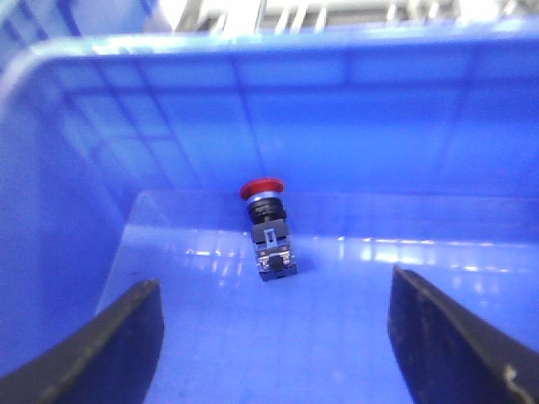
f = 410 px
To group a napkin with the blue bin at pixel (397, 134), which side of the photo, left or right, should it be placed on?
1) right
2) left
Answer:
1
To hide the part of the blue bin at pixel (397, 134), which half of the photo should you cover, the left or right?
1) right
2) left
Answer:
1
